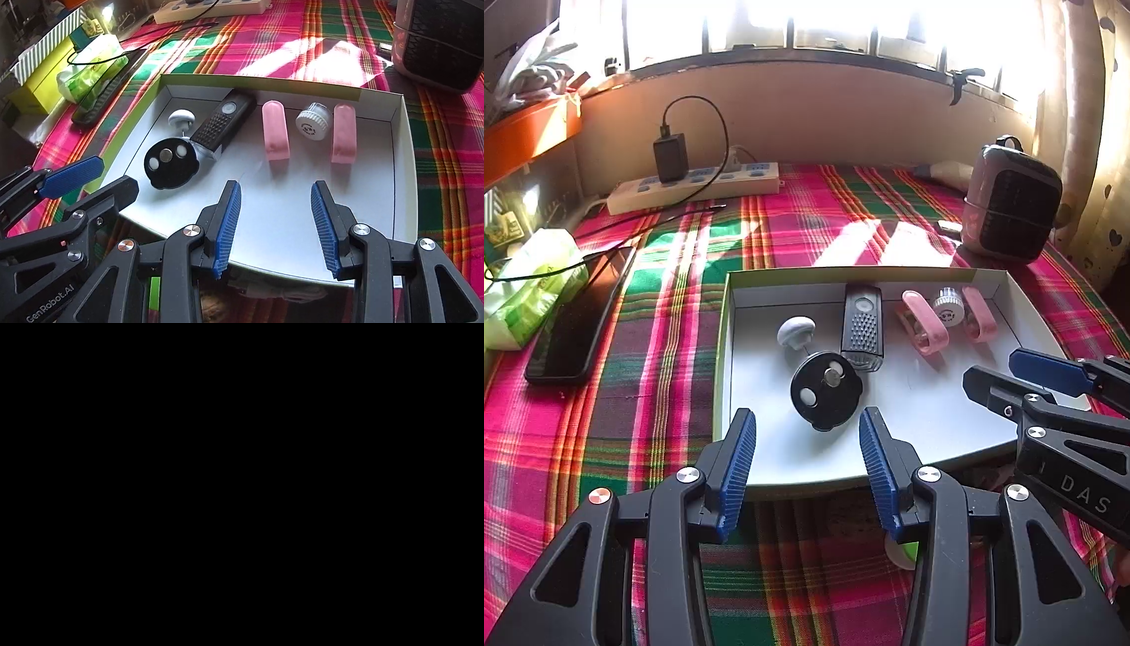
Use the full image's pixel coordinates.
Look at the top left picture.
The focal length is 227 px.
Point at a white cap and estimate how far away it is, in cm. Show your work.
Location: (313, 120)
Edge pixels: (305, 136), (323, 105)
Size in pixels = √((323 − 305)² + (136 − 105)²) = 36 px
Physical size ≈ 2.9 cm
Distance from the camera = focal length × physical size ÷ size in pixels = 227 × 2.9 ÷ 36 = 18.3 cm
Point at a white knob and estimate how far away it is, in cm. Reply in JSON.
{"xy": [181, 118], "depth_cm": 18.9}
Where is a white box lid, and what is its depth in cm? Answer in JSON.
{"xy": [404, 163], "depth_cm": 14.2}
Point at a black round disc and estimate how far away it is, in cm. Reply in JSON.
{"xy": [171, 163], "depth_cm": 16.6}
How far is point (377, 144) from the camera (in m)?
0.177
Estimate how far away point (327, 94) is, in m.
0.186
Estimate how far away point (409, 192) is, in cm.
12.4
